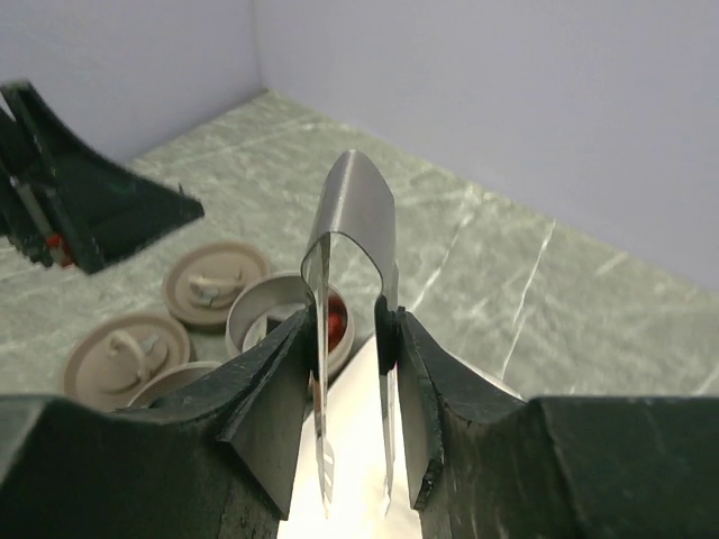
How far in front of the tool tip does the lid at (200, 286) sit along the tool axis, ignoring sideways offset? 19.2 cm
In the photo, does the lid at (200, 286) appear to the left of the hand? yes
